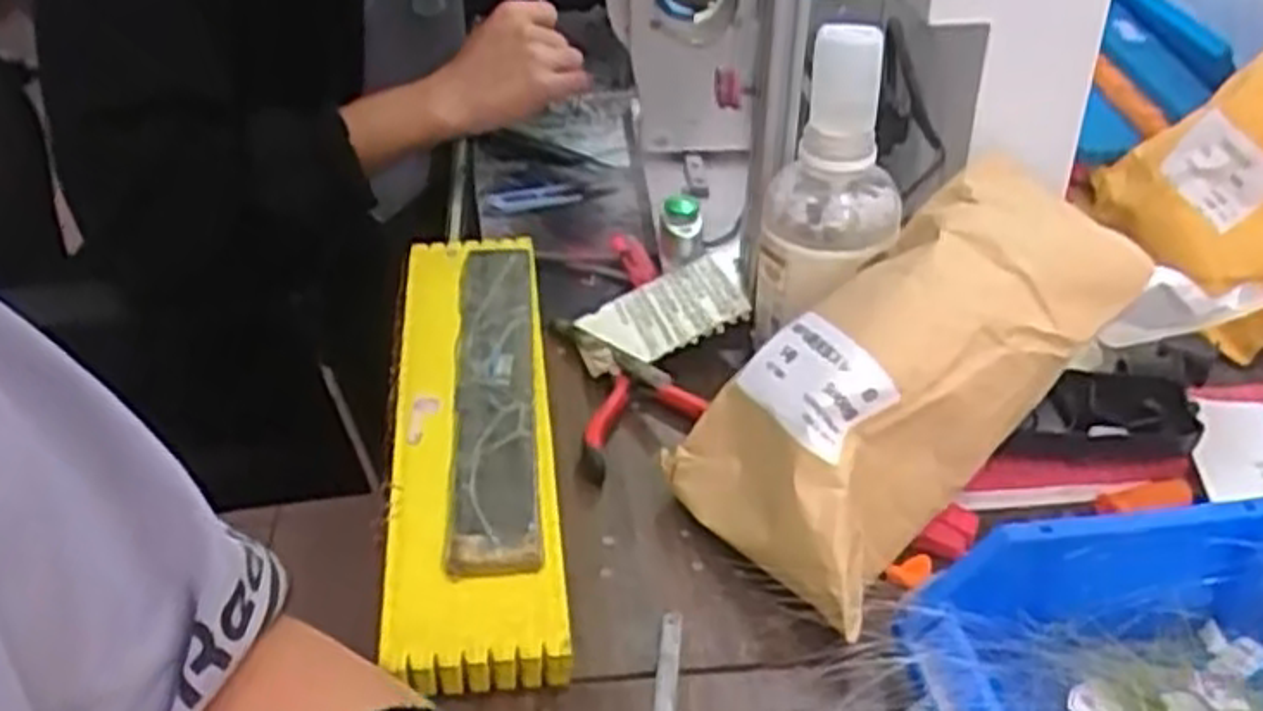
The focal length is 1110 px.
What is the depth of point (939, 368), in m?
0.479
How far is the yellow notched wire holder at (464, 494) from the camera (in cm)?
61.1
